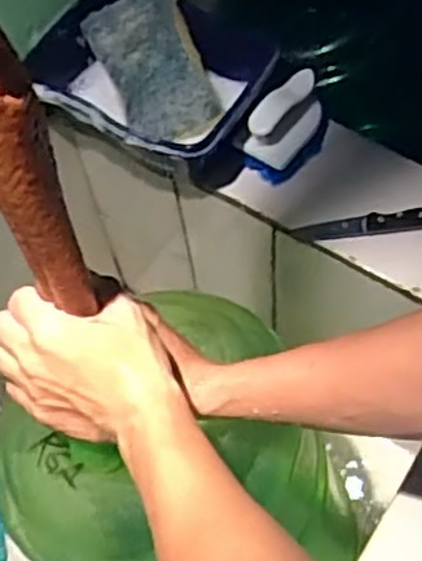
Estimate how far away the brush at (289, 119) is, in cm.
76.0
